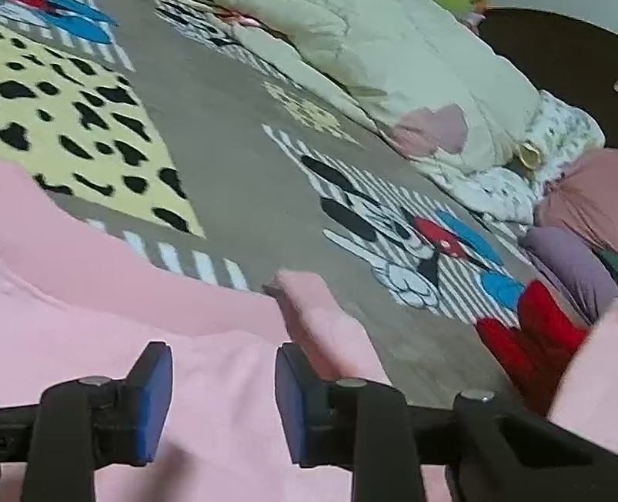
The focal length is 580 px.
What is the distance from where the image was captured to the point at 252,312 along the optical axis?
319mm

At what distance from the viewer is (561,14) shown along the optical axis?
4.860 ft

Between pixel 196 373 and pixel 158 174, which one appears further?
pixel 158 174

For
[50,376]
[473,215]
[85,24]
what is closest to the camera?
[50,376]

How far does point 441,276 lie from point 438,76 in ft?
1.870

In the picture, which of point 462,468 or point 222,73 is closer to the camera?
point 462,468

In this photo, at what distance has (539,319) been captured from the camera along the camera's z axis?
49.0cm

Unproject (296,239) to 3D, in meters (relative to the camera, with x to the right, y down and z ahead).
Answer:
(-0.010, -0.009, 0.449)

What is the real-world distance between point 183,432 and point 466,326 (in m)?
0.363

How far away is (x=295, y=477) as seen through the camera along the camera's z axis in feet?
0.784

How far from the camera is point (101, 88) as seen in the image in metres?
0.464

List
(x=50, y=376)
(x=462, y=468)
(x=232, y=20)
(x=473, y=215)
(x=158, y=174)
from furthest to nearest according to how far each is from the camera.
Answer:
(x=232, y=20), (x=473, y=215), (x=158, y=174), (x=50, y=376), (x=462, y=468)

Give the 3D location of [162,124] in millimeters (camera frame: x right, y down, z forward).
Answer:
(-126, -110, 477)

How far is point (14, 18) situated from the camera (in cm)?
48.0

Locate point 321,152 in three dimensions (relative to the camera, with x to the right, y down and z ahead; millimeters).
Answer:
(16, -120, 700)

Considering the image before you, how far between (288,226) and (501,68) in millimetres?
928

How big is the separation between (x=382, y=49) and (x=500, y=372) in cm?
69.7

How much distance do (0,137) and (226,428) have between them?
0.722 ft

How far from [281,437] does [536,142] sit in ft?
3.698

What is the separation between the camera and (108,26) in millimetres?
649

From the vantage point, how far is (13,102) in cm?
34.8

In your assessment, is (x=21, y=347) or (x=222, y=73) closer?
(x=21, y=347)

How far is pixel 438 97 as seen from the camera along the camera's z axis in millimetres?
1007
